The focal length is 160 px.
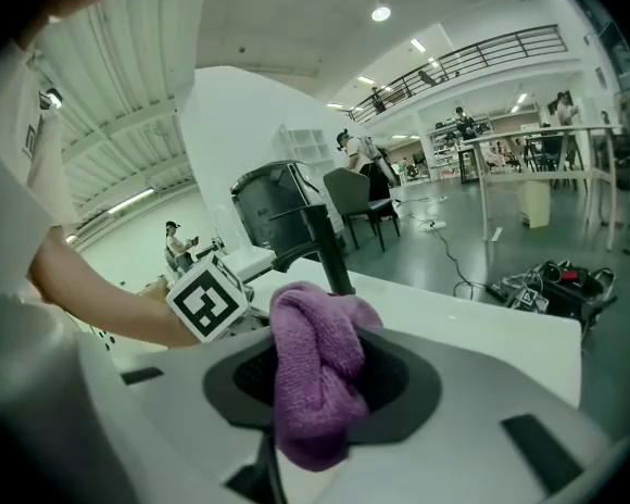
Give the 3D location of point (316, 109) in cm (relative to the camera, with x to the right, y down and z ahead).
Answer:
(0.7, -287.5, 263.6)

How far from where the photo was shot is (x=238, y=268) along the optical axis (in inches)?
27.77

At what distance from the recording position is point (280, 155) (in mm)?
2289

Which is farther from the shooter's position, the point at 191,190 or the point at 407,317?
the point at 191,190

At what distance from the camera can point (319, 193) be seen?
1504mm

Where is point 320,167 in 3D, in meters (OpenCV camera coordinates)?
(0.094, -1.431, 2.580)

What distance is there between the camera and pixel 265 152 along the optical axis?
6.811 ft

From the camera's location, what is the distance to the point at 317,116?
8.669 feet

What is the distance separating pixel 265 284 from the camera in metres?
0.504

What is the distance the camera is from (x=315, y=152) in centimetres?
250.0

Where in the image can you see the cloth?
(317, 381)

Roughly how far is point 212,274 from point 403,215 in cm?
235.9

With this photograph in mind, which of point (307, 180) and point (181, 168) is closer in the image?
point (307, 180)

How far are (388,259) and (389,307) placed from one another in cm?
112.7

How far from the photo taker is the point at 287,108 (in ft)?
7.415

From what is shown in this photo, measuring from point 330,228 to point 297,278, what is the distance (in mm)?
235

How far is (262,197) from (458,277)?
141.1 centimetres
